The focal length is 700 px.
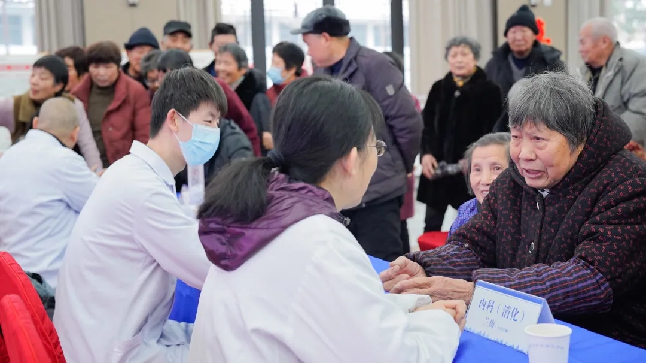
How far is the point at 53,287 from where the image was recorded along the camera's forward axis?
296 centimetres

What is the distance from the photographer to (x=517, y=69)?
5102 millimetres

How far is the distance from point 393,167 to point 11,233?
176 cm

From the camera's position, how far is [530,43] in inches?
198

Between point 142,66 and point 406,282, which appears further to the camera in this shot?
point 142,66

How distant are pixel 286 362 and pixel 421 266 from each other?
32.9 inches

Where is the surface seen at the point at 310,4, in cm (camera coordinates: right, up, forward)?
(-16, 215, 856)

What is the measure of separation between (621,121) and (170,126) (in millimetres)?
1314

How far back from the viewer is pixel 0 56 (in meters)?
5.94

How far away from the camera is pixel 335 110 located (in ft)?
4.36

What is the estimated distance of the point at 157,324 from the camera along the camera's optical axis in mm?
1966

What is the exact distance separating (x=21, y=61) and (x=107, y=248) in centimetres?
457

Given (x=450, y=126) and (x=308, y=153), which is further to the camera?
(x=450, y=126)

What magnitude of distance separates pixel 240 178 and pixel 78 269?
0.87m

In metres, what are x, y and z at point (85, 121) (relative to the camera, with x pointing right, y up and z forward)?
(-1.49, 0.38, 4.42)

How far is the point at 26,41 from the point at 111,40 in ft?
2.94

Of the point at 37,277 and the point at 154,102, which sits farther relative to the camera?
the point at 37,277

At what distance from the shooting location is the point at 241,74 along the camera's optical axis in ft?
14.9

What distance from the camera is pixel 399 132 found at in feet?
11.5

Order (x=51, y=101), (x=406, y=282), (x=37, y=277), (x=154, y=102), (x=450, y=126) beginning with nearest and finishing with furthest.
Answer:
(x=406, y=282)
(x=154, y=102)
(x=37, y=277)
(x=51, y=101)
(x=450, y=126)

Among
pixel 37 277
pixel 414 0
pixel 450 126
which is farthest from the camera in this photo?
pixel 414 0

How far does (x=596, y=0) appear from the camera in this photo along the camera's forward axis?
888 cm

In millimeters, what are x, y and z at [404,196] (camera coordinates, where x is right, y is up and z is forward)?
(428, -80, 3715)
